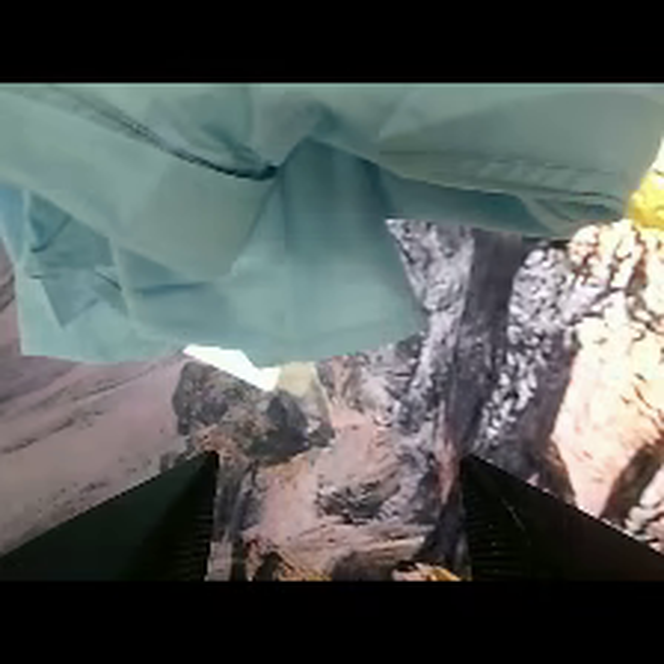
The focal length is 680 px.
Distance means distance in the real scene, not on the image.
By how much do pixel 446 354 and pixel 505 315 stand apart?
29 millimetres

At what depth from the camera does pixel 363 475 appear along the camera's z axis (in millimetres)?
317

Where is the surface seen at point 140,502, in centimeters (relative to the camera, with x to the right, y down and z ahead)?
(-3.0, 2.6, 13.5)

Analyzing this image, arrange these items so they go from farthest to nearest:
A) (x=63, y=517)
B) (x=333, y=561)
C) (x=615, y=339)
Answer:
(x=63, y=517), (x=333, y=561), (x=615, y=339)

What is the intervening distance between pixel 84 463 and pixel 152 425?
7.7cm

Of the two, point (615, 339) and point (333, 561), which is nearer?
point (615, 339)

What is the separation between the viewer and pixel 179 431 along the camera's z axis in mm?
384

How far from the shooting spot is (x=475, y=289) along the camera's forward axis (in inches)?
10.58

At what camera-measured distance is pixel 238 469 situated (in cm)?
36.3

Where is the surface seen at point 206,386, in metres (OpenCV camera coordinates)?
(-0.046, 0.010, 0.365)

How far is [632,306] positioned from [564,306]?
23 mm

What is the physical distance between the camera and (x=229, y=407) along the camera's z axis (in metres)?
0.358

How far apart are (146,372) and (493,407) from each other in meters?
0.201

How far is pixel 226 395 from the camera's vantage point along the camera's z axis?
358 mm

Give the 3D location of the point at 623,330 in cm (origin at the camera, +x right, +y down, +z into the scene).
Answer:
(11.7, -1.4, 24.1)

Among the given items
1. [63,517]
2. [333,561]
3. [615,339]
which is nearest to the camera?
[615,339]

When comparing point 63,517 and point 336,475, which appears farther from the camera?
point 63,517

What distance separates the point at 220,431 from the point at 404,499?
0.360ft

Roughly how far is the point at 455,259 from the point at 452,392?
0.055 metres

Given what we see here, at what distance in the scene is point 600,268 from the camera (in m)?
0.241

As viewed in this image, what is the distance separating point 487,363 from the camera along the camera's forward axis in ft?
0.891

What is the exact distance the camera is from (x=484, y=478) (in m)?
0.159
